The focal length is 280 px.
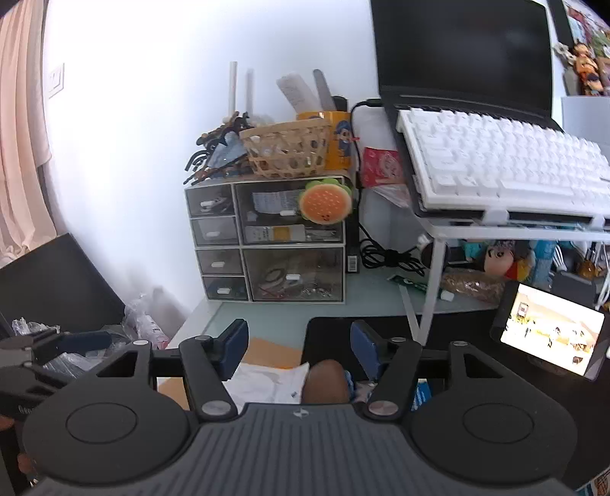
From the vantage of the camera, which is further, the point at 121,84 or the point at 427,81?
the point at 121,84

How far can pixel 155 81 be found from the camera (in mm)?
431

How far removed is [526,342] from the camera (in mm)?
235

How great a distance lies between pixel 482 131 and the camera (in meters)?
0.239

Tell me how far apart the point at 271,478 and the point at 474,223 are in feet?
0.879

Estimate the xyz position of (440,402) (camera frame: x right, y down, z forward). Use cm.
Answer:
(3.2, 3.4, 5.4)

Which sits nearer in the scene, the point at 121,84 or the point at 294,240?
the point at 294,240

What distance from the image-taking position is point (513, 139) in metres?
0.230

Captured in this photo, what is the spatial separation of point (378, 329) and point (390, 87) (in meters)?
0.345

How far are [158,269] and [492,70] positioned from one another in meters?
0.794

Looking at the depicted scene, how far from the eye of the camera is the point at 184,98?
1.460 ft

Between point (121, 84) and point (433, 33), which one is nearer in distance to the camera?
point (433, 33)

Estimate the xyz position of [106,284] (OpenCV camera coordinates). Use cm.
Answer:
(-55.3, 7.7, 66.6)

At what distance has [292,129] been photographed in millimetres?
289

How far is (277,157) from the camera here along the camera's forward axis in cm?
31.0

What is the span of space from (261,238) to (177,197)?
273 millimetres

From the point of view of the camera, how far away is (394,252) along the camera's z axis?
469 millimetres

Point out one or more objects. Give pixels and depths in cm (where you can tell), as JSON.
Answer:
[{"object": "phone", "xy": [549, 334]}, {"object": "white keyboard", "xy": [500, 164], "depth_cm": 22.0}]
